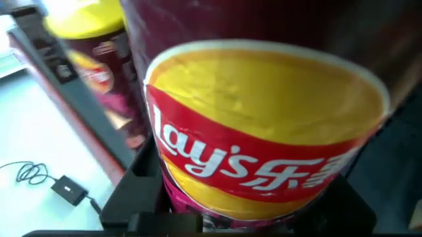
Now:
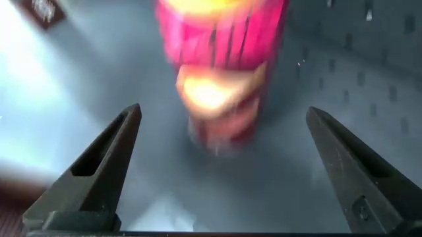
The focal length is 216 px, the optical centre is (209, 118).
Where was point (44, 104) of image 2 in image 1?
hidden
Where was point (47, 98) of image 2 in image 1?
hidden
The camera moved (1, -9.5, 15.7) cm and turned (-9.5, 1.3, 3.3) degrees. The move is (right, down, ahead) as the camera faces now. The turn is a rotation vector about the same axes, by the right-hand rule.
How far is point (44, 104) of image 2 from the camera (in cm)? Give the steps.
Match in image 1: hidden, so can't triangulate
Depth ≈ 25.6 cm
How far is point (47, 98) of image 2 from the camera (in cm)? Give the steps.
Match in image 1: hidden, so can't triangulate
Depth ≈ 26.1 cm
